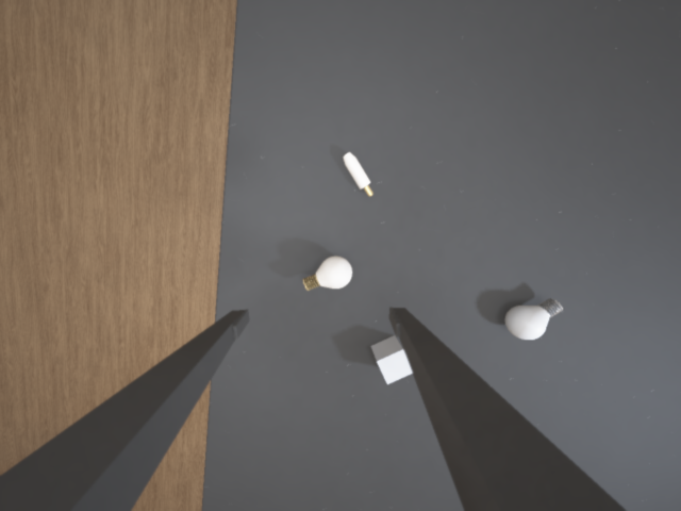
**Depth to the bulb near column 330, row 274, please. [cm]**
Roughly 23.7 centimeters

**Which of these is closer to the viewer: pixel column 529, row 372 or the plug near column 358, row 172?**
The plug near column 358, row 172

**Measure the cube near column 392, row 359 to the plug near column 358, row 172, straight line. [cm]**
Roughly 18.9 centimeters

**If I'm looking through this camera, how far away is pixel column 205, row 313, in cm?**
Roughly 107.0 centimeters

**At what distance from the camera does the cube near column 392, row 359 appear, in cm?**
Roughly 26.0 centimeters

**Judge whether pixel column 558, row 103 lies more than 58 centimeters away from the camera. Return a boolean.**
False

